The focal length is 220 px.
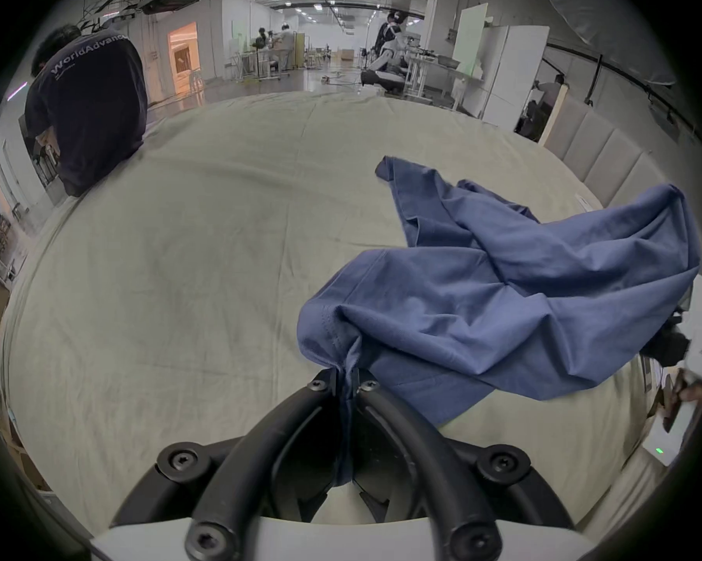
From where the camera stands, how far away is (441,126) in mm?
475

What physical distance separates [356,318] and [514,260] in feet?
0.540

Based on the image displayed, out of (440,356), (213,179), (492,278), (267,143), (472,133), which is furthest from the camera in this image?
(472,133)

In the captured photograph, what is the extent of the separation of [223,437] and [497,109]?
3.602m

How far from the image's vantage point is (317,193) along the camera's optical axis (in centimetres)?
24.1

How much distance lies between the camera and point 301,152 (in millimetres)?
297

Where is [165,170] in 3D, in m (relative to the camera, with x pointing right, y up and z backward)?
(-0.331, 0.196, -0.270)

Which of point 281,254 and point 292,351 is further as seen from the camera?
point 281,254

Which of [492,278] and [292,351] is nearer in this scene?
[292,351]

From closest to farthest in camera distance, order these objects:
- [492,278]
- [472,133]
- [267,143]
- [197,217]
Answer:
[492,278]
[197,217]
[267,143]
[472,133]

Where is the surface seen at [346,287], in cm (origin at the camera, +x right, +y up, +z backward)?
(-0.3, -0.5, -15.2)

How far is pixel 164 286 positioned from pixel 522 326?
0.303 meters

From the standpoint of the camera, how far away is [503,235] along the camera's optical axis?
189 mm

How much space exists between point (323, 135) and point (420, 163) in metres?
0.182

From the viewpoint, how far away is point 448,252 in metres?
0.179

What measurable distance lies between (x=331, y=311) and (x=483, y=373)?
120mm

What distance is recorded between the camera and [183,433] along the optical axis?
3.96 inches

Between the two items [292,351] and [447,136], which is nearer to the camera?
[292,351]

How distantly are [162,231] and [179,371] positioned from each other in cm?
17.2

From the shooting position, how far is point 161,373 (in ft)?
0.392

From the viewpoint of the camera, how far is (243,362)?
137mm

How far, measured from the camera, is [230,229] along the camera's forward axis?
20.0 cm

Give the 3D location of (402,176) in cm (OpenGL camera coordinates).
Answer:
(6.5, 13.0, -25.4)
